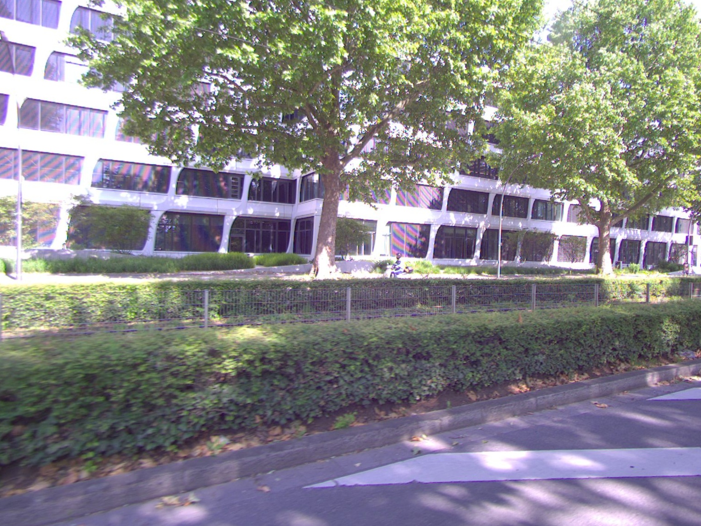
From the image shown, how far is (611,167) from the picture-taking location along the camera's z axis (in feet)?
95.1

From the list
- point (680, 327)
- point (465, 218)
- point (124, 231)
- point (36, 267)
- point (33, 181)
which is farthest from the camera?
point (465, 218)

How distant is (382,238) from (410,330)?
120 feet

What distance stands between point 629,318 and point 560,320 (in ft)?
4.99

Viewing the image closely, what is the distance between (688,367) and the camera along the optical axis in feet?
20.6

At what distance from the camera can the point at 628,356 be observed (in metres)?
6.01

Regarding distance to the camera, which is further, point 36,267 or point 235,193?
point 235,193

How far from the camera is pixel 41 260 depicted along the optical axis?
22.3 metres

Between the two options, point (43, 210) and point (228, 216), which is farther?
point (228, 216)

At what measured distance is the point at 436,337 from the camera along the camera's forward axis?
4548 mm

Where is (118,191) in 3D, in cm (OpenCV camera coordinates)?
(-1767, -529, 3621)

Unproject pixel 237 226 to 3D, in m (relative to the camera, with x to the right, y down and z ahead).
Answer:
(-9.80, -3.07, 40.48)

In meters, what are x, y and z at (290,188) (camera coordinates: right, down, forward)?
(-5.52, -6.57, 42.41)

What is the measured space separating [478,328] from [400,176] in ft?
77.6

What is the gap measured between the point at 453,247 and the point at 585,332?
1530 inches

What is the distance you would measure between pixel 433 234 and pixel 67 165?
3000cm

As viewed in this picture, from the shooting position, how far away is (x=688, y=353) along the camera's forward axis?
6.77 meters

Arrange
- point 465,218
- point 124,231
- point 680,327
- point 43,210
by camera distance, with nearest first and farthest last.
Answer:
point 680,327
point 43,210
point 124,231
point 465,218

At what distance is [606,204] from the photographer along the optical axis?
125 feet

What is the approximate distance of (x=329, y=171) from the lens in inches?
958

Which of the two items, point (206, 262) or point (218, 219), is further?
point (218, 219)

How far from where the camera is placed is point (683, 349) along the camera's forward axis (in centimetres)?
689

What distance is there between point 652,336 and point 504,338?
299 cm
